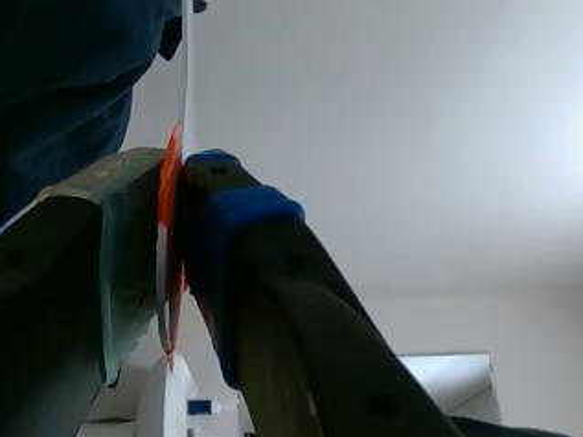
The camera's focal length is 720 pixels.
### How far does the camera sit from the spot at pixel (x=508, y=6)?
Around 1.27 m.

### Which one is deeper in the image, the spot at pixel (x=291, y=54) or the spot at pixel (x=320, y=349)?
The spot at pixel (x=291, y=54).

### From the camera, how far is the spot at pixel (x=514, y=219)?
Around 2.03 m.

### Camera-to-spot at pixel (x=530, y=239) range?
Around 2.15 m.

### what depth is the spot at pixel (x=118, y=50) at
Around 0.54 m.

### In this image, is the spot at pixel (x=78, y=131) over 0.49 m away from the camera?
Yes.

